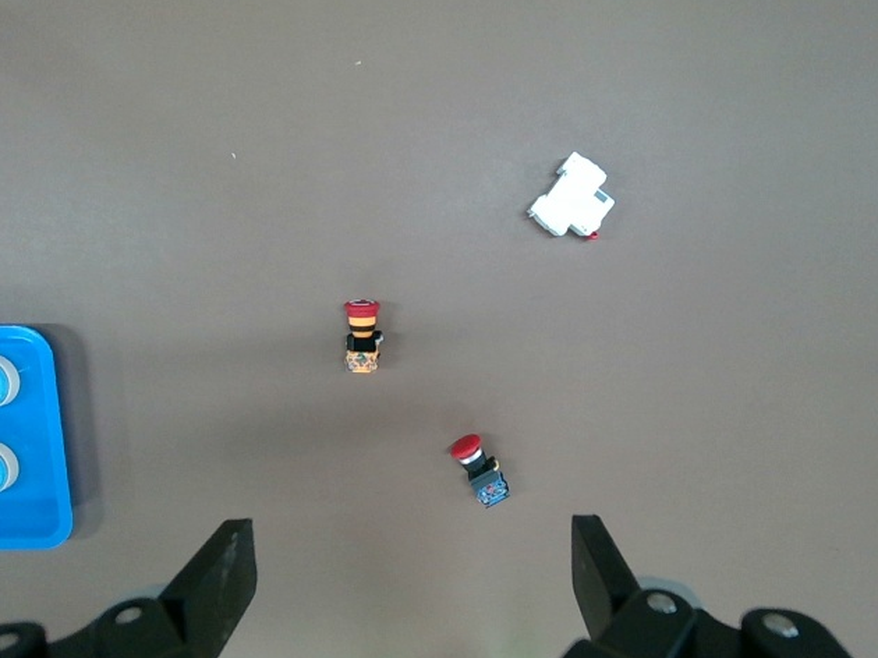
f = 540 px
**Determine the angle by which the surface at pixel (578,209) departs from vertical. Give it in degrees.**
90 deg

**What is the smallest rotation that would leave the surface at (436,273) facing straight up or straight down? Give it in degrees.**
0 deg

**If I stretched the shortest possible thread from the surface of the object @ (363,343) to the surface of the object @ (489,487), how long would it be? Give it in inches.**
4.9 inches

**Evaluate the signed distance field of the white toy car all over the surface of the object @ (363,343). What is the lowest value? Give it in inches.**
7.3 inches

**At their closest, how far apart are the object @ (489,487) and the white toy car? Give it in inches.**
9.4 inches

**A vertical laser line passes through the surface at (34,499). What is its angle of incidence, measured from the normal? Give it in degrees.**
1 deg

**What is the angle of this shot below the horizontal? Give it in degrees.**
81 deg

